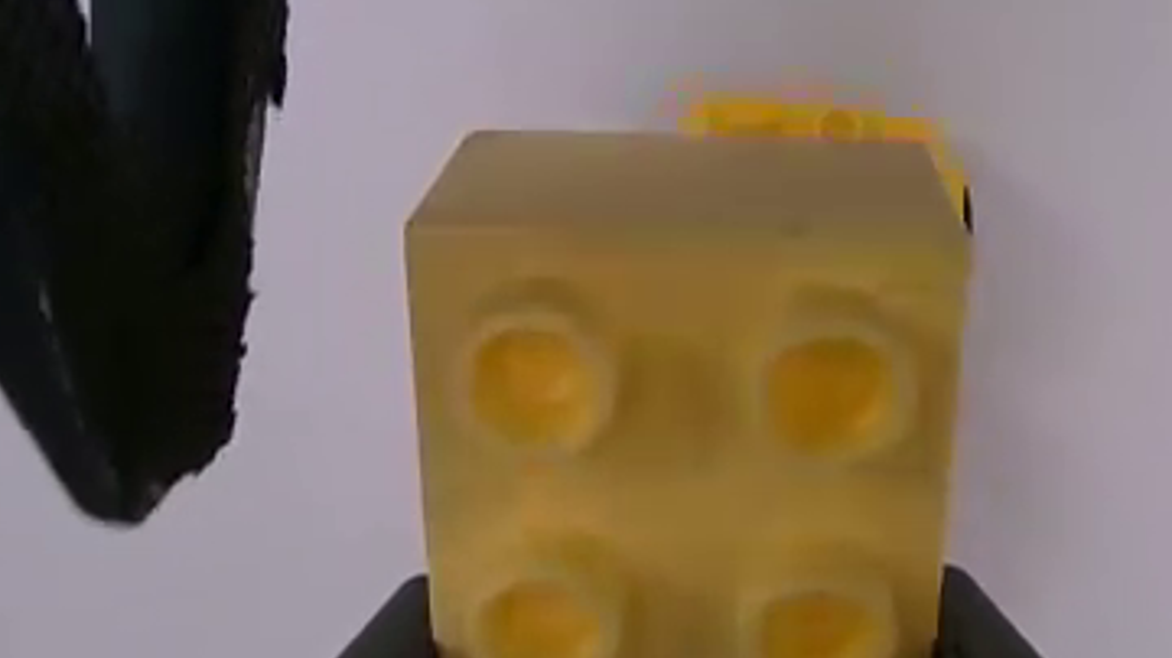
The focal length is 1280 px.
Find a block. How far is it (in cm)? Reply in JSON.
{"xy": [688, 340], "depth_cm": 7.3}
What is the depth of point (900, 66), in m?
0.262
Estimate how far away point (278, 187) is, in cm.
26.5
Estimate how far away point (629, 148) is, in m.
0.090
